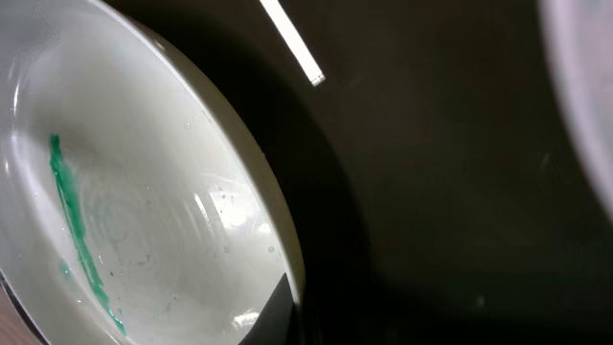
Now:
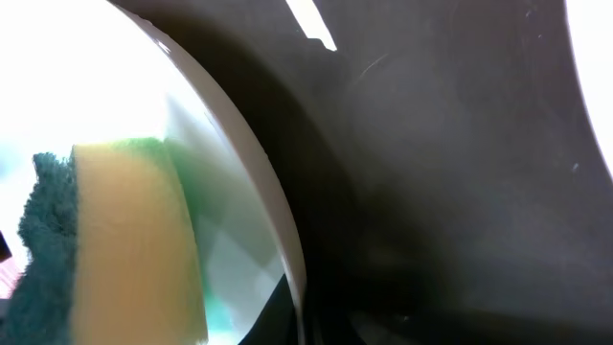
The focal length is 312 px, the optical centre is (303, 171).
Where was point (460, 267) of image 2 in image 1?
[460, 277]
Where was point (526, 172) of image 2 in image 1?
[516, 183]
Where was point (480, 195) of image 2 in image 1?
[475, 207]
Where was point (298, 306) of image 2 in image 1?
on the gripper
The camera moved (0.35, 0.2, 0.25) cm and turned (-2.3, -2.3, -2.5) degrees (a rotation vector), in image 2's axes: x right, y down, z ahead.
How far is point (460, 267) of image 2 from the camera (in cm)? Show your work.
Same point in image 1: (460, 277)
Lens distortion: small
With the camera's turn undone = (460, 277) rotated by (2.3, 2.3, 2.5) degrees = (469, 272)
Shift in x = 469 − 460 = 9 px, too small to triangulate
Depth by eye ≈ 7.3 cm
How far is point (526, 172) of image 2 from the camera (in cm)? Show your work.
Same point in image 1: (516, 183)
Lens distortion: small
With the camera's turn undone = (516, 183) rotated by (2.3, 2.3, 2.5) degrees = (534, 180)
Shift in x = 534 − 526 = 8 px, too small to triangulate
Depth by eye ≈ 6.0 cm
